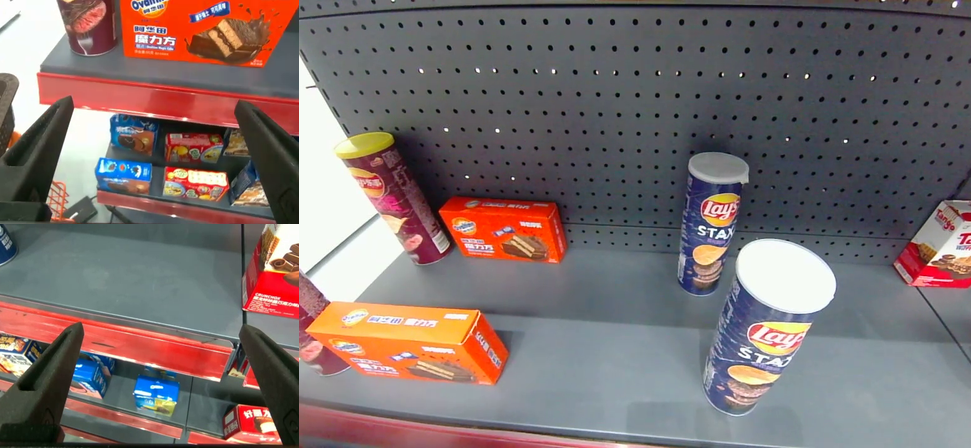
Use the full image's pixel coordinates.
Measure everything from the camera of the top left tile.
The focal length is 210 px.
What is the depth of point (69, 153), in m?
1.13
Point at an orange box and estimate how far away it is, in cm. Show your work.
Pixel: (207, 28)
Edge pixels: (121, 33), (282, 33)
Size in pixels = 282 - 121 = 161 px
Physical size ≈ 17.1 cm
Distance = focal length * physical size / size in pixels = 210 * 17.1 / 161 = 22.3 cm
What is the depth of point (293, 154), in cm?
8.7
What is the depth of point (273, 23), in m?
0.21
